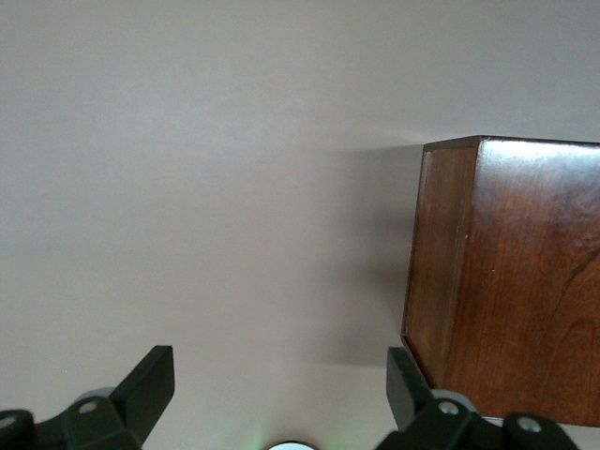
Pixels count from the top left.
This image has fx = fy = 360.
front-most of the spot at x=67, y=353, the box at x=510, y=281	box at x=510, y=281
nearer the camera, the spot at x=19, y=188 or the spot at x=76, y=424	spot at x=76, y=424
depth to the spot at x=403, y=301 (m)	0.648
measured depth of the spot at x=208, y=170 (m)	0.620
the spot at x=430, y=63 observed depth (m)	0.579
sensor-to-spot at x=70, y=197 distance (m)	0.635
